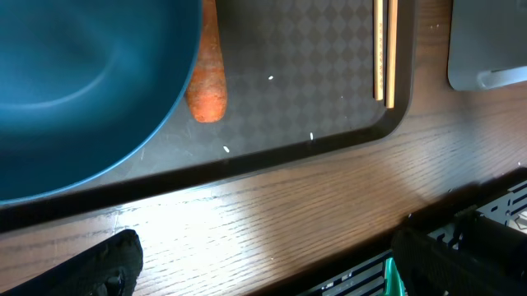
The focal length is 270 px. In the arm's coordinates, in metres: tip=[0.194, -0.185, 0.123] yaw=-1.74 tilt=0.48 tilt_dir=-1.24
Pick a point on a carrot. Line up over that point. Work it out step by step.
Carrot: pixel (207, 86)
Going straight down, the gripper lands at: (195, 156)
Error right in the image ≈ 0.006 m
Error up in the image ≈ 0.054 m
Image right, in the arm's axes = (cos(yaw), sin(yaw)) = (cos(-1.74), sin(-1.74)) = (-0.168, -0.986)
Image up, in the arm's axes = (-sin(yaw), cos(yaw)) = (0.986, -0.168)
Move = error right × image right + error up × image up = 0.006 × (-0.168, -0.986) + 0.054 × (0.986, -0.168) = (0.052, -0.015) m
Target = tip + move = (0.194, -0.185) + (0.052, -0.015) = (0.246, -0.200) m
Distance to move = √(0.052² + (-0.015)²) = 0.054 m
Lined up already (within 0.02 m)? 0.054 ≥ 0.02, so no
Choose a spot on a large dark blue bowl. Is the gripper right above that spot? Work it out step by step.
Large dark blue bowl: pixel (97, 54)
Going straight down, the gripper lands at: (195, 156)
Error right in the image ≈ -0.058 m
Error up in the image ≈ 0.073 m
Image right, in the arm's axes = (cos(yaw), sin(yaw)) = (cos(-1.74), sin(-1.74)) = (-0.168, -0.986)
Image up, in the arm's axes = (-sin(yaw), cos(yaw)) = (0.986, -0.168)
Move = error right × image right + error up × image up = -0.058 × (-0.168, -0.986) + 0.073 × (0.986, -0.168) = (0.082, 0.045) m
Target = tip + move = (0.194, -0.185) + (0.082, 0.045) = (0.276, -0.140) m
Distance to move = √(0.082² + 0.045²) = 0.094 m
Lined up (within 0.02 m)? 0.094 ≥ 0.02, so no
